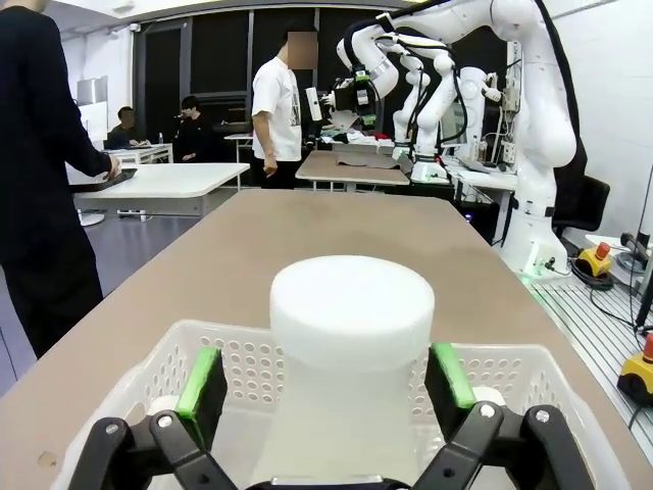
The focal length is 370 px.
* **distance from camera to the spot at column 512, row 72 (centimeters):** 400.6
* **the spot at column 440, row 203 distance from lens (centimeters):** 95.8
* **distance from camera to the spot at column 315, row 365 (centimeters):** 9.6
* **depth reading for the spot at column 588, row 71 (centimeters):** 263.9
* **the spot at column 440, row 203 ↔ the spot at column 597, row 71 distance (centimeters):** 317.0
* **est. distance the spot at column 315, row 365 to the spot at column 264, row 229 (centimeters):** 63.1
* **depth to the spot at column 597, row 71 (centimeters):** 251.0
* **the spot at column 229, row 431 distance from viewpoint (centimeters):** 25.6
